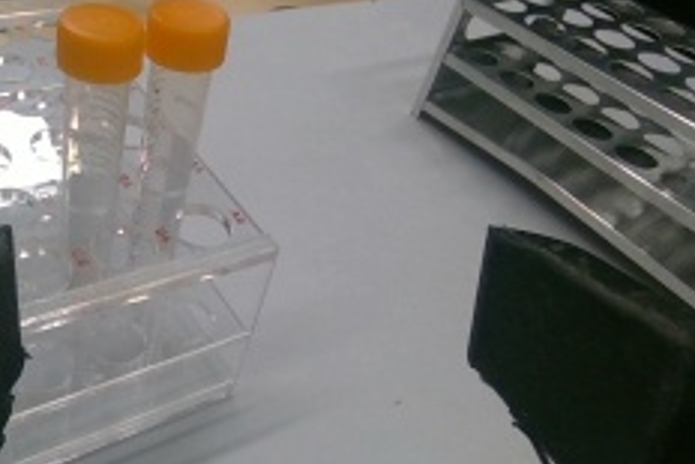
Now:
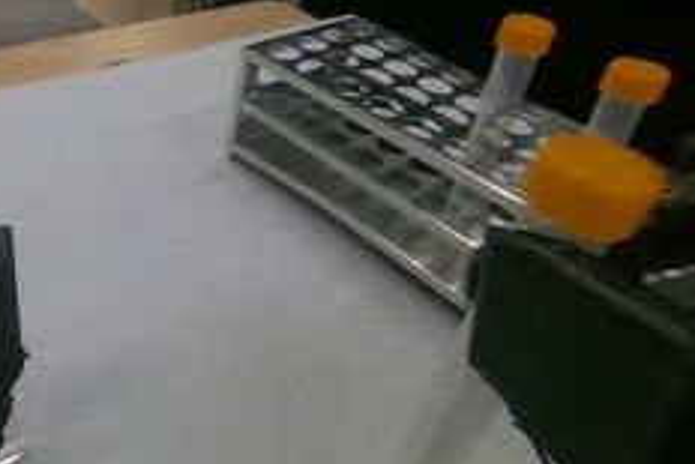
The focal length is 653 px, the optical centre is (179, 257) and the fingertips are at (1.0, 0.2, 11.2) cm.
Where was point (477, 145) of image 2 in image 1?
out of view
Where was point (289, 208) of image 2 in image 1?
[486, 174]
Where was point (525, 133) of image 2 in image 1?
out of view
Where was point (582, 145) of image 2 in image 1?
out of view
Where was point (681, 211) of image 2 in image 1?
out of view
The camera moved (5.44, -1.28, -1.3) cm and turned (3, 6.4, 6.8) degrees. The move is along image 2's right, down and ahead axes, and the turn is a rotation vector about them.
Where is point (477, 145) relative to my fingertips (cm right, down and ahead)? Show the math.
Same point in image 1: out of view, so can't triangulate
Estimated depth ≈ 30.4 cm
Right of the camera ≈ 14.0 cm
Down from the camera ≈ -5.3 cm
Offset = (right, down, depth) − fingertips = (14.0, -5.3, 30.4) − (1.0, 0.2, 11.2) = (13.0, -5.5, 19.2) cm
Between the fingers? no
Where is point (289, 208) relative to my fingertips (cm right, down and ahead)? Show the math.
Same point in image 1: (486, 174)
Lens distortion: small
Without the rotation = (486, 174) rotated by (-3, -6.4, -6.8) degrees = (390, 182)
Parallax in x = 390 − 289 = 101 px
Pixels from centre = 390 − 179 = 211 px
Depth = (focal length × move right − pixels from centre × move ahead) ÷ parallax = (653 × 5.44 − 211 × (-1.3)) ÷ 101 = (3552.32 − (-274.3)) ÷ 101 = 3826.62 ÷ 101 = 37.9 cm
Right of the camera = (x − centre x) × depth ÷ focal length = (289 − 179) × 37.9 ÷ 653 = 6.4 cm
Down from the camera = (y − centre y) × depth ÷ focal length = (208 − 257) × 37.9 ÷ 653 = -2.8 cm
Offset = (right, down, depth) − fingertips = (6.4, -2.8, 37.9) − (1.0, 0.2, 11.2) = (5.4, -3.0, 26.7) cm
Between the fingers? no
